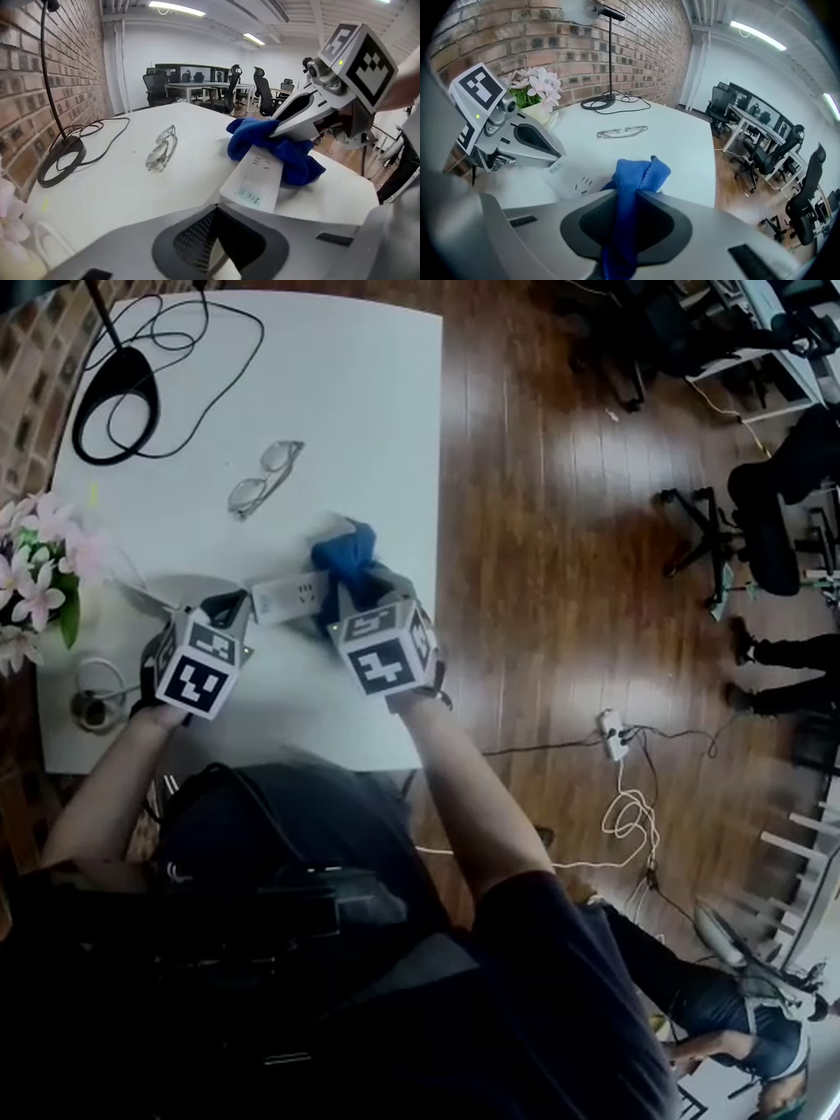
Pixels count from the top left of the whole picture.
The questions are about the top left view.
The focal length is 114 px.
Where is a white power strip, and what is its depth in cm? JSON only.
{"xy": [255, 180], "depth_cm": 11.8}
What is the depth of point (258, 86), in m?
1.71
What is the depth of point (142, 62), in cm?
244.7
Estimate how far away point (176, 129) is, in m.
0.29
